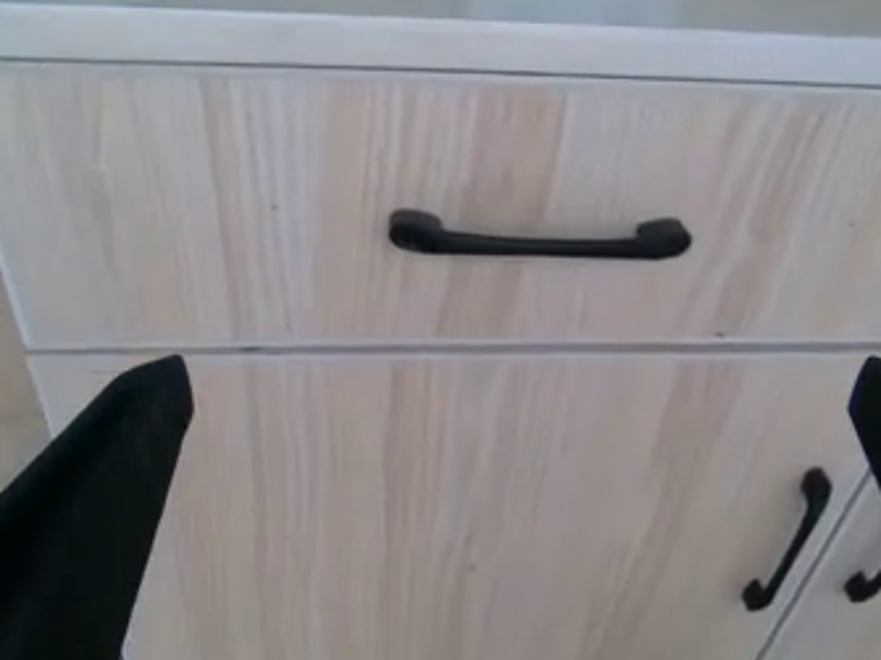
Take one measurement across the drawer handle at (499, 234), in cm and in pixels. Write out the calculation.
Real size ~ 13.3 cm
Edge pixels: (387, 230), (689, 242)
Apparent size = sqrt((689 - 387)**2 + (242 - 230)**2) = 302 px
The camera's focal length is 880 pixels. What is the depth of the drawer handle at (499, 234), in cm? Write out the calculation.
Distance = focal length * real size / apparent size = 880 * 13.3 / 302 = 38.8 cm
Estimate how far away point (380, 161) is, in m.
0.358
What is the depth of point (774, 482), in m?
0.522
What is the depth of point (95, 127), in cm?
33.7
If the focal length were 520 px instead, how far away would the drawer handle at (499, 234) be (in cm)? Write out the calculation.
Distance = focal length * real size / apparent size = 520 * 13.3 / 302 = 22.9 cm
